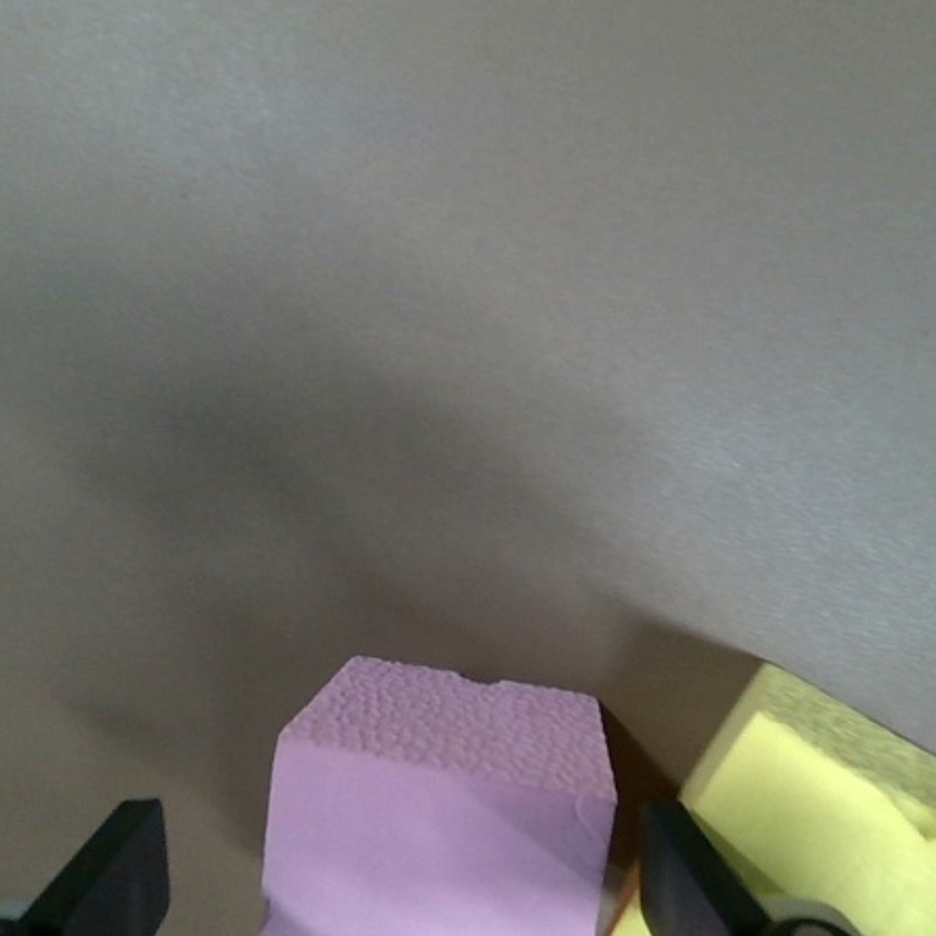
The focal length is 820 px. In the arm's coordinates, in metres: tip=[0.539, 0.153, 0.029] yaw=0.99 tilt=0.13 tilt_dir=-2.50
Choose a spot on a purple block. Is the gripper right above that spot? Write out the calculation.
Purple block: at (443, 802)
Spot straight below the gripper: (406, 806)
Offset right in the picture ≈ 0.010 m
Offset up in the picture ≈ 0.012 m
Picture right, in the arm's axes = (cos(yaw), sin(yaw)) = (cos(0.99), sin(0.99)) = (0.549, 0.836)
Picture up, in the arm's axes = (-sin(yaw), cos(yaw)) = (-0.836, 0.549)
Move = offset right * picture right + offset up * picture up = 0.010 * (0.549, 0.836) + 0.012 * (-0.836, 0.549) = (-0.005, 0.015) m
New position = tip + move = (0.539, 0.153) + (-0.005, 0.015) = (0.534, 0.168) m
Length of the move = sqrt((-0.005)^2 + 0.015^2) = 0.016 m
Lined up (within 0.02 m)? 0.016 < 0.02, so yes
